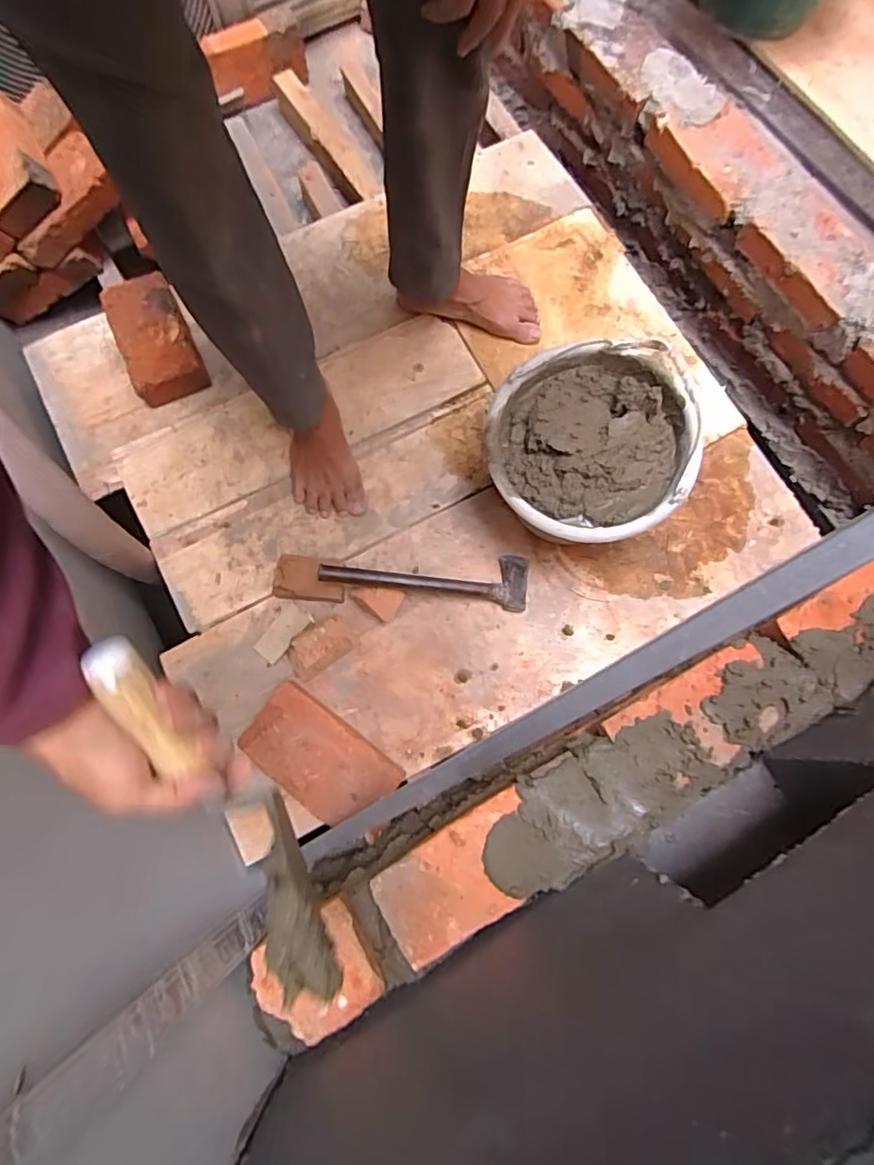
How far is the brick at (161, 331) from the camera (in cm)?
89.3
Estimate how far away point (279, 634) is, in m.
0.791
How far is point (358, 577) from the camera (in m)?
0.763
